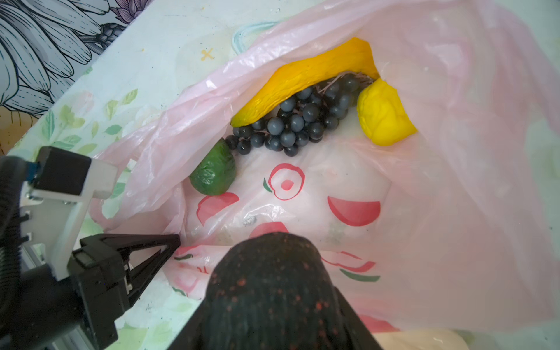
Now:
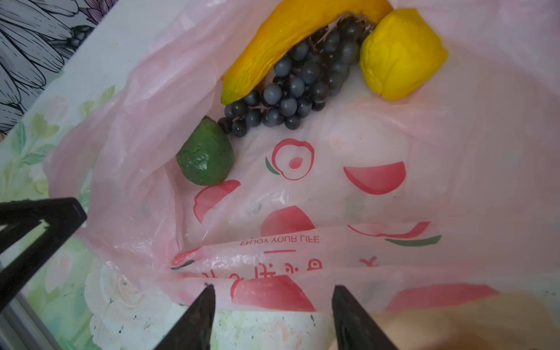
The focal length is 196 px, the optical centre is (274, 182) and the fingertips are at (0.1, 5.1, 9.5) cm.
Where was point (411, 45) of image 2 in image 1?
[398, 107]
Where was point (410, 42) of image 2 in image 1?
[397, 105]
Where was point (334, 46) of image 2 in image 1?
[334, 94]
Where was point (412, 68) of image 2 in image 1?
[396, 126]
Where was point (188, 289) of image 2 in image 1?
[183, 278]
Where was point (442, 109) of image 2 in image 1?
[418, 164]
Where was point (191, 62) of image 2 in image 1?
[211, 110]
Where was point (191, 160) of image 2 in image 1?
[199, 175]
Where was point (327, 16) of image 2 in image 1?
[329, 74]
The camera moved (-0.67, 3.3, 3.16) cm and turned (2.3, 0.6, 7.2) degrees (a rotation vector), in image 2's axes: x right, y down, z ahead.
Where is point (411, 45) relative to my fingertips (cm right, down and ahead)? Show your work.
Match in image 1: (398, 107)
Lens distortion: small
Corrected for the turn = (398, 107) rotated by (-2.3, -0.6, -7.2) degrees = (384, 102)
Disparity in y = 102 - 45 = 57 px
Pixels from centre = 102 - 182 = -80 px
Depth = (focal length × move down - pixels from centre × move ahead) / disparity = (196 × 3.3 - (-80) × 3.16) / 57 = (646.8 - (-252.8)) / 57 = 899.6 / 57 = 15.8 cm
Right of the camera ≈ 11.1 cm
Down from the camera ≈ -10.4 cm
Offset = (right, down, depth) - fingertips = (11.1, -10.4, 15.8) - (0.1, 5.1, 9.5) = (11.0, -15.5, 6.3) cm
If I closed now, would that point be between the fingertips? no
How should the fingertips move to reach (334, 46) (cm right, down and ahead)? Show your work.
Match in image 1: (334, 94)
Lens distortion: small
Corrected for the turn = (334, 94) rotated by (-2.3, -0.6, -7.2) degrees = (320, 97)
Disparity in y = 97 - 46 = 51 px
Pixels from centre = 97 - 182 = -85 px
Depth = (focal length × move down - pixels from centre × move ahead) / disparity = (196 × 3.3 - (-85) × 3.16) / 51 = (646.8 - (-268.6)) / 51 = 915.4 / 51 = 17.9 cm
Right of the camera ≈ 5.5 cm
Down from the camera ≈ -11.6 cm
Offset = (right, down, depth) - fingertips = (5.5, -11.6, 17.9) - (0.1, 5.1, 9.5) = (5.4, -16.7, 8.4) cm
If I closed now, would that point be between the fingertips? no
